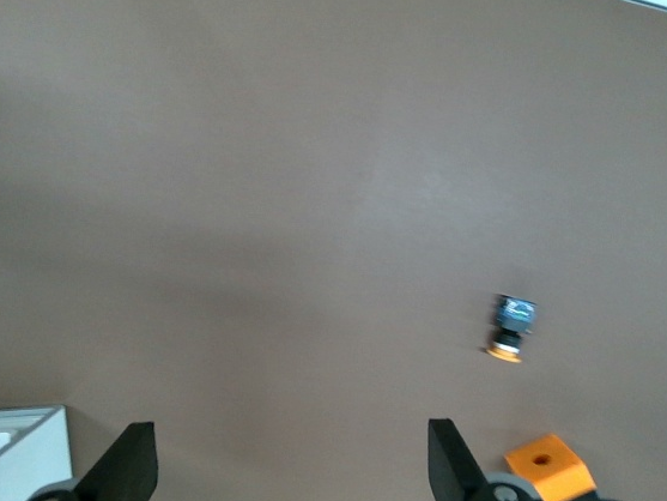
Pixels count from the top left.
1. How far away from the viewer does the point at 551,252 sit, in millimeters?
586 millimeters.
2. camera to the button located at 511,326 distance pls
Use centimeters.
56.7 centimeters.
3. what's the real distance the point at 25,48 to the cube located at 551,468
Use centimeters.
81.0 centimeters.
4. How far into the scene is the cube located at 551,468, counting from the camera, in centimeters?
54.9 centimeters.
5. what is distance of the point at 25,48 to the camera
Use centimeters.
55.4 centimeters.
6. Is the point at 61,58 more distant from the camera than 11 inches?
Yep.
